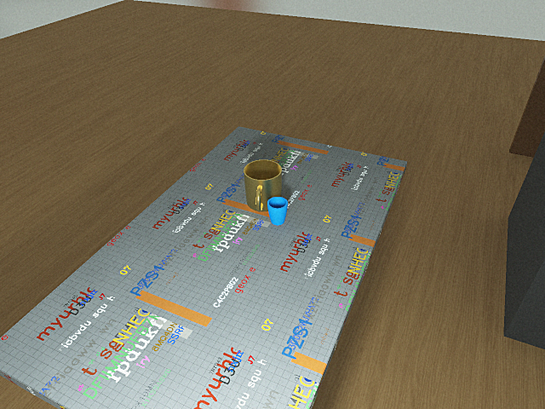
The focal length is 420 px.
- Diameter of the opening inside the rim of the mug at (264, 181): 0.083 metres
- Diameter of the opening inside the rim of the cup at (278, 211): 0.038 metres
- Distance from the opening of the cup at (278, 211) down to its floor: 0.043 metres
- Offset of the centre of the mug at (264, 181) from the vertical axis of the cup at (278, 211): 0.082 metres
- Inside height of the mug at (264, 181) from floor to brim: 0.088 metres
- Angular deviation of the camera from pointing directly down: 52°
